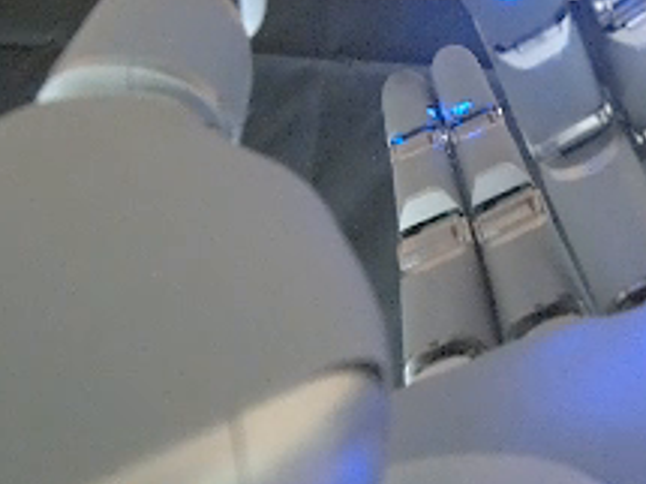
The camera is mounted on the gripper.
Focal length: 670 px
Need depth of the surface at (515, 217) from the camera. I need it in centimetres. 13 centimetres.
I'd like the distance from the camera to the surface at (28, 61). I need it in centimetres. 64 centimetres.
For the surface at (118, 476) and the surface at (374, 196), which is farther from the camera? The surface at (374, 196).
